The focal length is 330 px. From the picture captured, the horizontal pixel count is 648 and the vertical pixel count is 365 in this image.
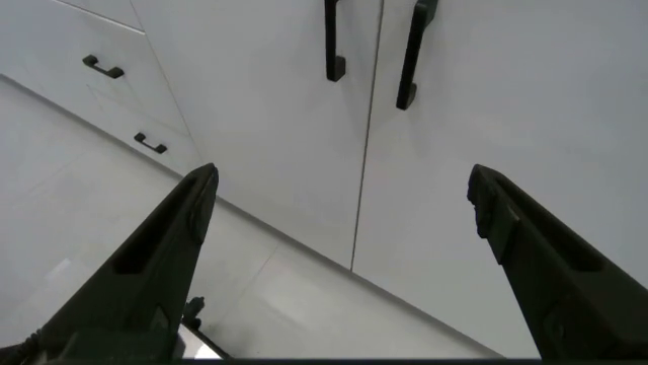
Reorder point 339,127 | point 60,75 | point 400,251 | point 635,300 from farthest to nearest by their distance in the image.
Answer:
1. point 60,75
2. point 400,251
3. point 339,127
4. point 635,300

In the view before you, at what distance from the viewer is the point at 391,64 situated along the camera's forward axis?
0.31m

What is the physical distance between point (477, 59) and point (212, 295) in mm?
764

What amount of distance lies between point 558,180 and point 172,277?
0.33 meters

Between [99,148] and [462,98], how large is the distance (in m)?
1.19

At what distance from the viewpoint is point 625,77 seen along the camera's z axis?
0.715 feet

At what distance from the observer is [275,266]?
83.2cm

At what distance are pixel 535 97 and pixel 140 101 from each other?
0.72 meters

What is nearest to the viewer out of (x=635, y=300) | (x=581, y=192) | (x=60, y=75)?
(x=635, y=300)

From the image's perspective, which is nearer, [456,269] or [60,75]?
[456,269]

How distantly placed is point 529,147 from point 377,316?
0.57 meters

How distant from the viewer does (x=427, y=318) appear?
737 mm

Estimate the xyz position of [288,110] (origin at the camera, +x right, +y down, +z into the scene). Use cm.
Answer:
(-4.4, -10.0, 44.4)

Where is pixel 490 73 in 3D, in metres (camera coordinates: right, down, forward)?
(0.138, -0.090, 0.266)

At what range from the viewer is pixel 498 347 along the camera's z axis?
1.879ft

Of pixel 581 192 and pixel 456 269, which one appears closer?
pixel 581 192

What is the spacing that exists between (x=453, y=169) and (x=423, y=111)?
76mm

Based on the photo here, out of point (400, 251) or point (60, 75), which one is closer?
point (400, 251)

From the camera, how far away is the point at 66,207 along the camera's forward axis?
38.56 inches

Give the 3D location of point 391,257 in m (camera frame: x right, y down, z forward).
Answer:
(0.121, 0.125, 0.567)

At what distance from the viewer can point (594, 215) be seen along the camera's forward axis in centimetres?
29.9

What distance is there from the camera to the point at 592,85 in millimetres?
231

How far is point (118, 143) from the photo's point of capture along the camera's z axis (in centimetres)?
112.2
